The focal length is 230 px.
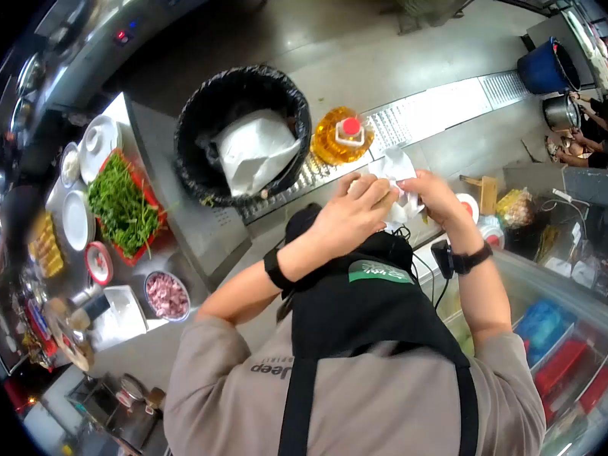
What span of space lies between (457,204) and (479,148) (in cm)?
168.3

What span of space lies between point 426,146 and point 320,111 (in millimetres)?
767

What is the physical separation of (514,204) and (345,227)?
162.6 centimetres

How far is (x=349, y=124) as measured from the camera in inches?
32.80

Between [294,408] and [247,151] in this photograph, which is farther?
[247,151]

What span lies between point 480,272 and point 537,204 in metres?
1.606

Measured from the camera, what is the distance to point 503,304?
26.8 centimetres

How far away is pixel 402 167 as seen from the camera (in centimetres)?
33.6

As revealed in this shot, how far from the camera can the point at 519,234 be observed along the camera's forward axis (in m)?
1.035

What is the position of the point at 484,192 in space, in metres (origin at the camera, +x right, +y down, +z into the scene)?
(1.164, -0.232, 1.166)

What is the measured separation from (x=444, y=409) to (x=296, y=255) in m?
0.276

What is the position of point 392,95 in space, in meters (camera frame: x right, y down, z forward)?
(0.581, -0.901, 1.320)

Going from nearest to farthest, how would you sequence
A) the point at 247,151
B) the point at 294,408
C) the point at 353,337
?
the point at 294,408 < the point at 353,337 < the point at 247,151

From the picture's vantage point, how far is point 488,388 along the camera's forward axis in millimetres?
142

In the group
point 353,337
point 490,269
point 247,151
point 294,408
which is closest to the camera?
point 294,408

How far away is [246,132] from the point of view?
2.942 ft

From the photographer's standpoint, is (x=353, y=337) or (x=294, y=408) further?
(x=353, y=337)

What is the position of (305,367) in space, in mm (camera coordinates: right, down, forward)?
(0, 134, 195)

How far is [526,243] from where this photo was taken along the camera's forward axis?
1027 mm

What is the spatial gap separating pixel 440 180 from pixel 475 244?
11.8 cm

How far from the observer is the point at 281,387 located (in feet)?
0.589

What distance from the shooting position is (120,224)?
19.91 inches
